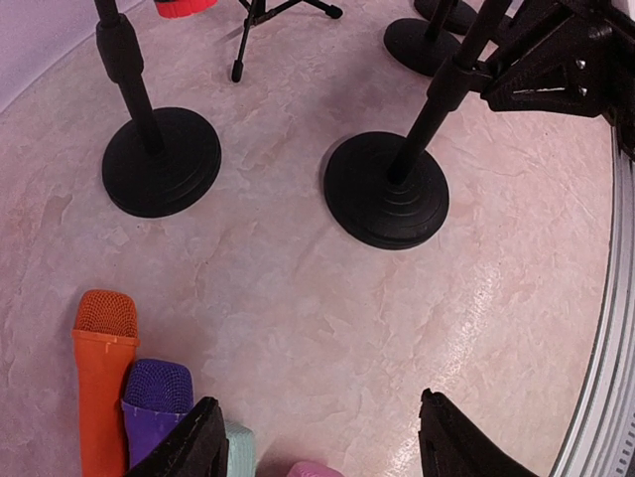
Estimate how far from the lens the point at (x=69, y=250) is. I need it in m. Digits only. 0.244
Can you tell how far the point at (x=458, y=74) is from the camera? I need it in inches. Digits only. 6.6
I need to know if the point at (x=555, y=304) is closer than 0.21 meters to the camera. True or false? False
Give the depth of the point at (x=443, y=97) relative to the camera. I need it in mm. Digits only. 188
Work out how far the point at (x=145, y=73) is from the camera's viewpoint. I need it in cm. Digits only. 32.5
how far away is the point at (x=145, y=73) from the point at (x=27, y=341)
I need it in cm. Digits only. 29.5
